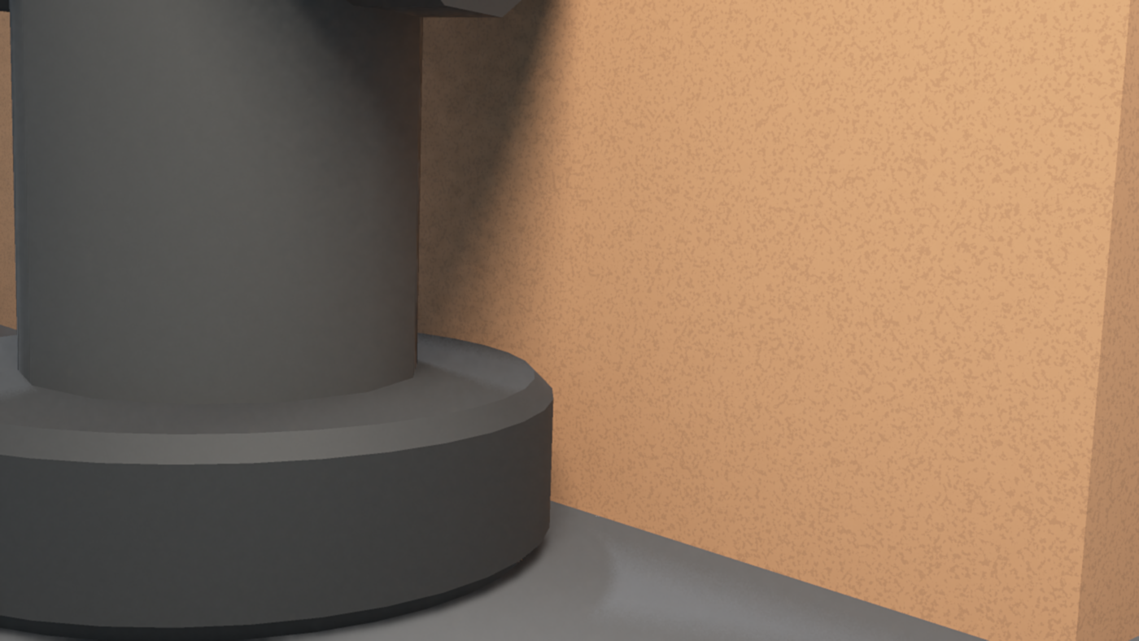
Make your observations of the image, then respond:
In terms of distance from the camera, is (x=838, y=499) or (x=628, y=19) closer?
(x=838, y=499)

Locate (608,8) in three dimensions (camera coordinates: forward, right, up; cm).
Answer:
(30.2, 0.8, 6.7)

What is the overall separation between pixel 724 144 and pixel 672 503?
7.6 centimetres

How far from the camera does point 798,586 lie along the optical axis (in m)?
0.271

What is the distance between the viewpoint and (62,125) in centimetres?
25.1

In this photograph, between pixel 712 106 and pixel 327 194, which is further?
pixel 712 106

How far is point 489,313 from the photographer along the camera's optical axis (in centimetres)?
33.9

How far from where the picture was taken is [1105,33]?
0.222m

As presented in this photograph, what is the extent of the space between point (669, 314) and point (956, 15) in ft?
0.286

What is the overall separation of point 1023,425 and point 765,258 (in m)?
0.062

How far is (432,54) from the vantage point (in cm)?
34.8

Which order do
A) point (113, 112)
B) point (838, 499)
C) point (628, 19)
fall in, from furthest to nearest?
point (628, 19)
point (838, 499)
point (113, 112)

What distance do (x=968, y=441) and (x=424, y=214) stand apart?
0.159 meters

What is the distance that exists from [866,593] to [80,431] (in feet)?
0.469

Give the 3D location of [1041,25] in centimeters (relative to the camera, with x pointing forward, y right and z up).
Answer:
(23.0, 7.7, 4.8)

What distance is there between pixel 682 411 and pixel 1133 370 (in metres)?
0.093

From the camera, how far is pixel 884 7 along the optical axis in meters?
0.252

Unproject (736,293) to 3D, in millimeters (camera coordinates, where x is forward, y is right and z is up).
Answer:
(281, 33, 5)

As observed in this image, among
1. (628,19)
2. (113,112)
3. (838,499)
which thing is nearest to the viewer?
(113,112)

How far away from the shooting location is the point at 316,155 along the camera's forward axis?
25.4 cm

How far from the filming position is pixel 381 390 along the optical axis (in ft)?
0.883

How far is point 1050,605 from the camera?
23.6cm
